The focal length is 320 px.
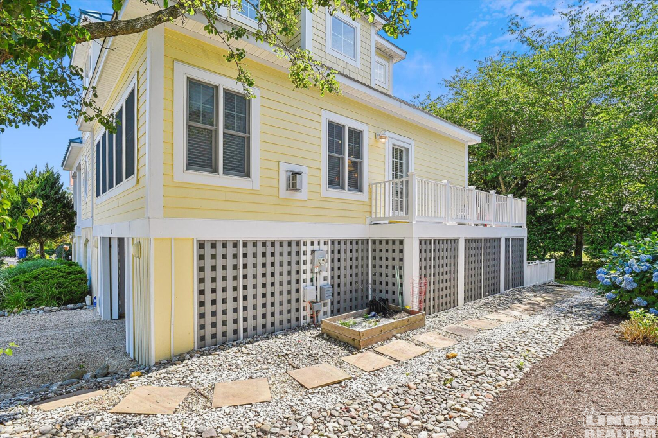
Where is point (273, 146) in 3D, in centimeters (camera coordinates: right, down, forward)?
(-98, -127, 561)

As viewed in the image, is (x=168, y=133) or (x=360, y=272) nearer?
(x=168, y=133)

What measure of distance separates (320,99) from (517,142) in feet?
40.0

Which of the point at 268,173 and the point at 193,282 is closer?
the point at 193,282

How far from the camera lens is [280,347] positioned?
477cm

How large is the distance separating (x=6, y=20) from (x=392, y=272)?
6349 millimetres

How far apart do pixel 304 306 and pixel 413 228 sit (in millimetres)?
2567

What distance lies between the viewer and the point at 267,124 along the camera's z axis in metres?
5.54

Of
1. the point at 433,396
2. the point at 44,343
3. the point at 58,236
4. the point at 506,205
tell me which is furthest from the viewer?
the point at 58,236

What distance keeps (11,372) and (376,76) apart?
1073 cm

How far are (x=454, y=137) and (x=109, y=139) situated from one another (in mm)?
9046

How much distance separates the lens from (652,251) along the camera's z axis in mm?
6238

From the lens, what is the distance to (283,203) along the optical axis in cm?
569

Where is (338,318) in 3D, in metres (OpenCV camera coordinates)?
(0.18, 1.79, 5.73)

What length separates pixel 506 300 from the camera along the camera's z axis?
25.6 feet

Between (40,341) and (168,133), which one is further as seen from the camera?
(40,341)

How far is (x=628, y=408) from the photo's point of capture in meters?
2.94

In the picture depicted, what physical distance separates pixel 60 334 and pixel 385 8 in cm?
759

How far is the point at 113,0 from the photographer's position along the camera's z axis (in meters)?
2.78

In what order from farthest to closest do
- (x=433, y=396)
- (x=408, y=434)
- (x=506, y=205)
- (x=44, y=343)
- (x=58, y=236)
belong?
(x=58, y=236) → (x=506, y=205) → (x=44, y=343) → (x=433, y=396) → (x=408, y=434)

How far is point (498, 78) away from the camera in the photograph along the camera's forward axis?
15070 millimetres

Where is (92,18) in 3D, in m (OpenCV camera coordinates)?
(-5.04, -4.26, 6.76)

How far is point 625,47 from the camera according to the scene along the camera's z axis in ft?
38.8
